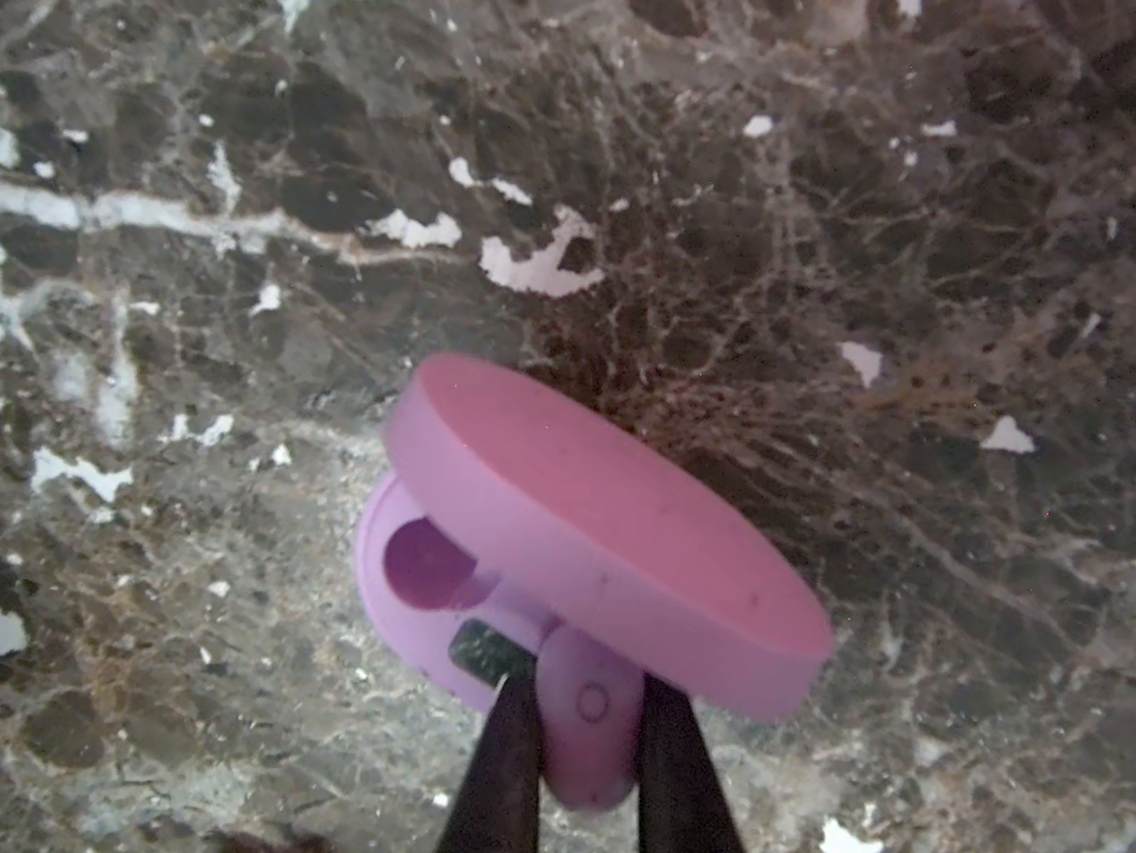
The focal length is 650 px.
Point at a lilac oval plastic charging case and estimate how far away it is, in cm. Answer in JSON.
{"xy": [541, 545], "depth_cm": 6.3}
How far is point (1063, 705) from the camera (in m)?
0.118
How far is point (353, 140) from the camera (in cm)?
11.1
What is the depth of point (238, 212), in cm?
11.4
